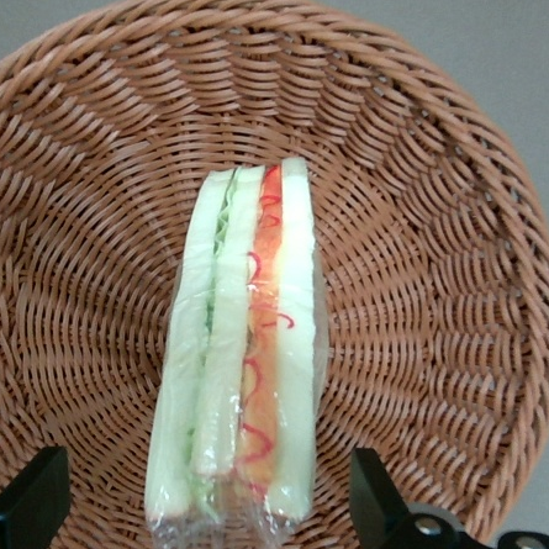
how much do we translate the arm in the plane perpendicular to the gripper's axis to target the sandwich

right: 0.9 cm and up: 3.4 cm

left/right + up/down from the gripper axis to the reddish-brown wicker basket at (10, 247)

left: 10.6 cm and up: 6.6 cm

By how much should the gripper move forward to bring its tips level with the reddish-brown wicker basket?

approximately 8.7 cm

